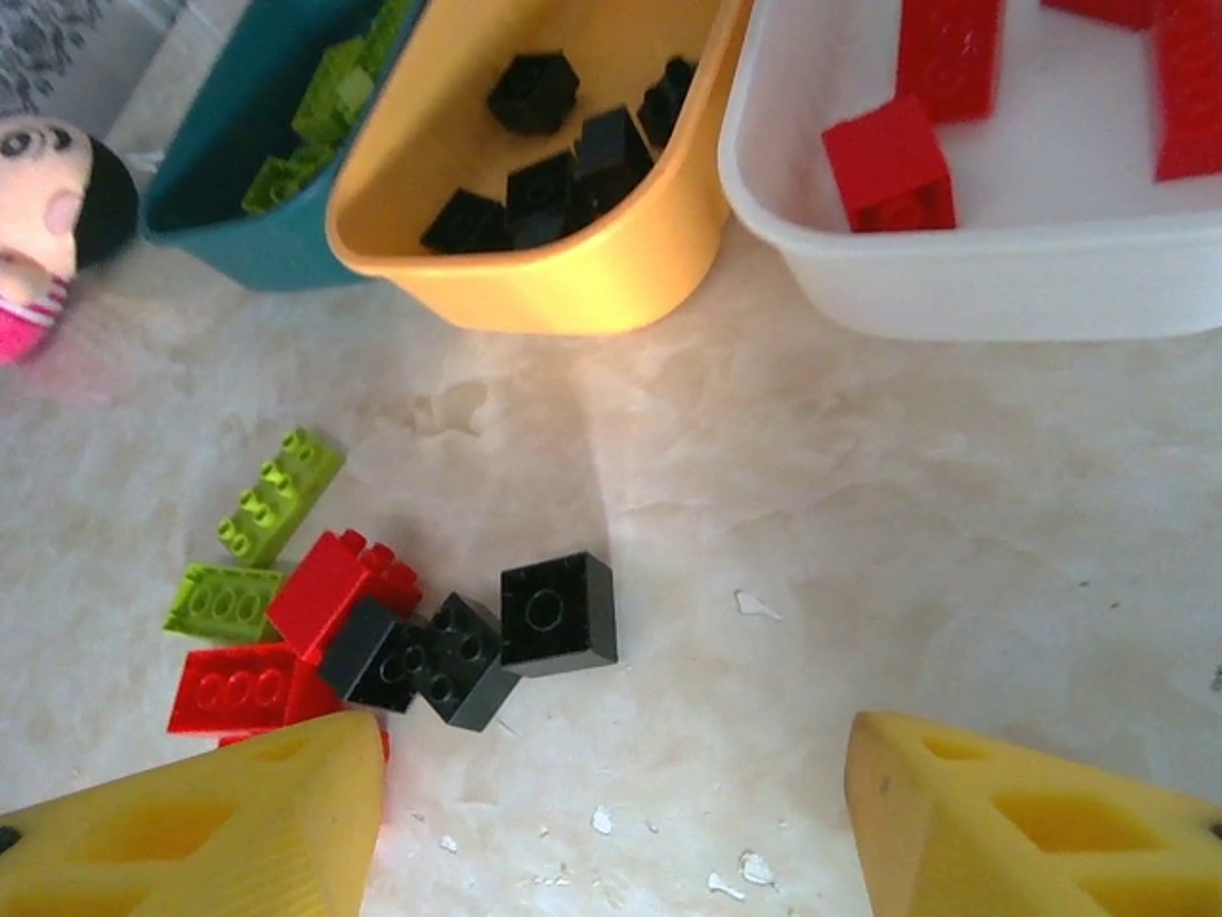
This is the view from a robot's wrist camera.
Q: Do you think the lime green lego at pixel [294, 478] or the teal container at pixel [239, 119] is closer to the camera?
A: Should be the lime green lego.
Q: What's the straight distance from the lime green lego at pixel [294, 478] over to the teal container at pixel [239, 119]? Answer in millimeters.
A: roughly 250 millimeters
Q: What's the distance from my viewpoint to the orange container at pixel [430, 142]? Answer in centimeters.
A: It's about 34.4 centimeters away.
